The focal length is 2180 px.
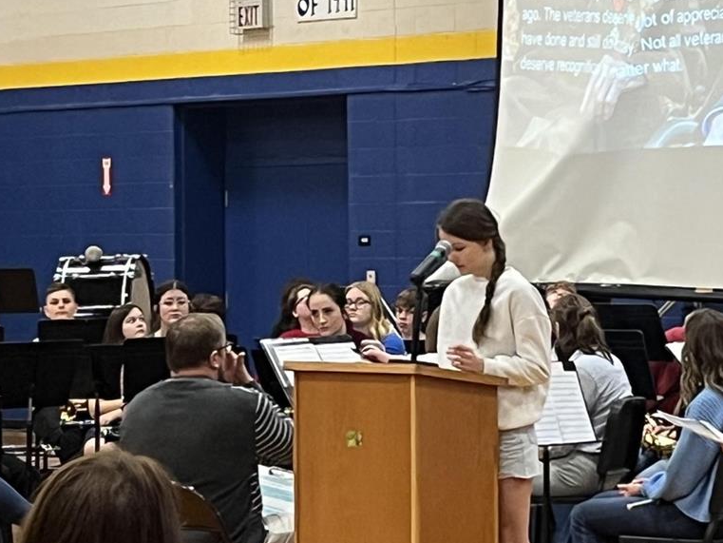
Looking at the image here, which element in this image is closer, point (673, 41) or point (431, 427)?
point (431, 427)

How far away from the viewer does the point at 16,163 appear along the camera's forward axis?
1630 centimetres

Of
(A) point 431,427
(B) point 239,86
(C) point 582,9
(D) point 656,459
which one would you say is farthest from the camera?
(B) point 239,86

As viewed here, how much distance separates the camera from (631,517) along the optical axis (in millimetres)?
7383

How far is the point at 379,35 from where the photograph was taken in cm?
1424

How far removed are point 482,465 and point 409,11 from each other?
26.1 ft

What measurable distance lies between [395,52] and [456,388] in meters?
7.99

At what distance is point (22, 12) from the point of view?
640 inches

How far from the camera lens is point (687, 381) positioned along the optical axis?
750cm

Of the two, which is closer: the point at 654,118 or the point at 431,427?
the point at 431,427

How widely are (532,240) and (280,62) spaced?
5.07 m

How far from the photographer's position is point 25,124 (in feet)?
53.3

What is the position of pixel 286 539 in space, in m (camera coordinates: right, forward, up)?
(-0.23, 6.79, -0.83)

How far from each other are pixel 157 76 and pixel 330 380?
9.22 m

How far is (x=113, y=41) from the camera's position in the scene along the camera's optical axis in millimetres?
15729

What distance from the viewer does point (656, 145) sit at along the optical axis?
9726mm

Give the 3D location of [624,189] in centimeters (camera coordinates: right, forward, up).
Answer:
(119, 980, 37)

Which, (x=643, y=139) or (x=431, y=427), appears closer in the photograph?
(x=431, y=427)

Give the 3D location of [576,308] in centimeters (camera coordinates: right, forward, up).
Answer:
(86, 866, -15)

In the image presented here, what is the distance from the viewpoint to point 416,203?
1406cm

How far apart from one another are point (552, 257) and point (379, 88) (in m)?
4.48

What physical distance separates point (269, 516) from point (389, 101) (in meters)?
7.56

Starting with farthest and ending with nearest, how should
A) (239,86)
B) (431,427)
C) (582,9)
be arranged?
(239,86) > (582,9) > (431,427)
